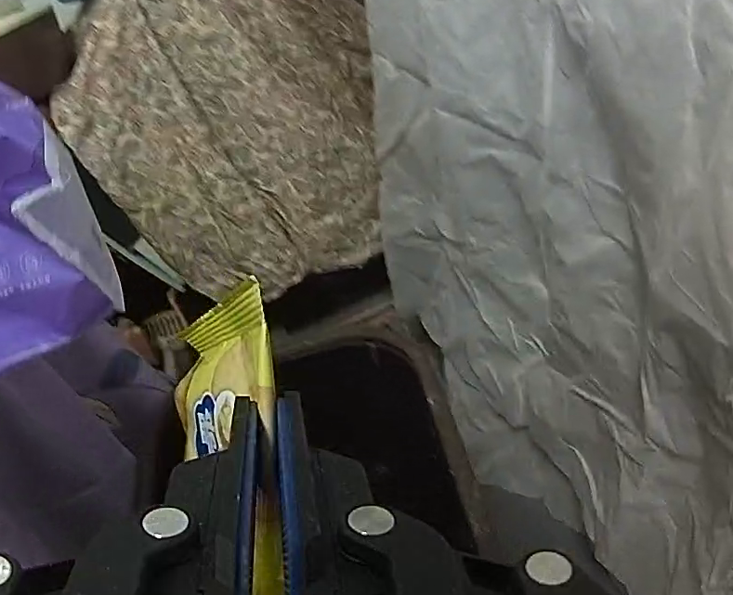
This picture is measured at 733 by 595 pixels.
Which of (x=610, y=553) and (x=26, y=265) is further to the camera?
(x=610, y=553)

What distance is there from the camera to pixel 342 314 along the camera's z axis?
1.097 m

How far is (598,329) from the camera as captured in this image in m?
0.522

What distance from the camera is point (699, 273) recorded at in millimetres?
336

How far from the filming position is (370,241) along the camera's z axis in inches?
36.65

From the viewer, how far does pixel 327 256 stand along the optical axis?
36.07 inches

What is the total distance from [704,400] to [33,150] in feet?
1.478

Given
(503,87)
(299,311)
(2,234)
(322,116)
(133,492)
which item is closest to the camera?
(2,234)

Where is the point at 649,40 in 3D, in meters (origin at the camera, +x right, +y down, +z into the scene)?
(0.193, -0.161, 0.313)

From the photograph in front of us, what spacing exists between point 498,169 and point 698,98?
273mm

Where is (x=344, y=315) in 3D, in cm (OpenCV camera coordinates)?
(-4.3, 3.4, 109.7)

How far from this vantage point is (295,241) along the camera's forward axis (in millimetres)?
882

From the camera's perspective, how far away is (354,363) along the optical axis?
1.403ft

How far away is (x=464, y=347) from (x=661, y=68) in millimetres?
538

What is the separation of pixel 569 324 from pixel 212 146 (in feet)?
1.777

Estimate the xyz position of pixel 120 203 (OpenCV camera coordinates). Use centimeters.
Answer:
(-35.7, -13.7, 77.0)

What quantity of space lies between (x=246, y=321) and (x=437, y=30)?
477 mm

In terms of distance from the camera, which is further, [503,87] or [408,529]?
[503,87]

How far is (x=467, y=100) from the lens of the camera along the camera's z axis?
0.541m

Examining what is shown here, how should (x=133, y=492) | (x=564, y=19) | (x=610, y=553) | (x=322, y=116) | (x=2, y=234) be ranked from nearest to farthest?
(x=2, y=234) < (x=133, y=492) < (x=564, y=19) < (x=610, y=553) < (x=322, y=116)

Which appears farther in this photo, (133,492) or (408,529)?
(133,492)

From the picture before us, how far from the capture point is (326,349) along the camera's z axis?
42.4 cm
